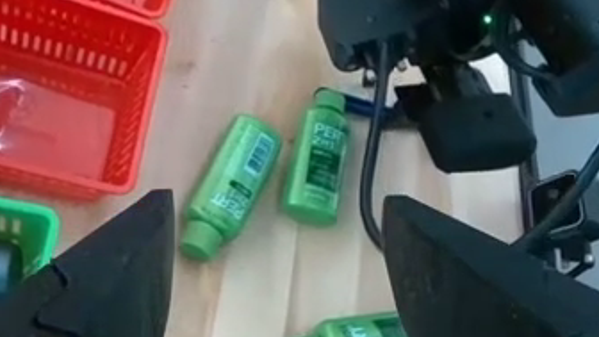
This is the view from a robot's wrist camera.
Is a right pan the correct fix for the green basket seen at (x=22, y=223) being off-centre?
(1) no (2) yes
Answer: (1)
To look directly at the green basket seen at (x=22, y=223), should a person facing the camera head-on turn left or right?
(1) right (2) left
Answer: (1)
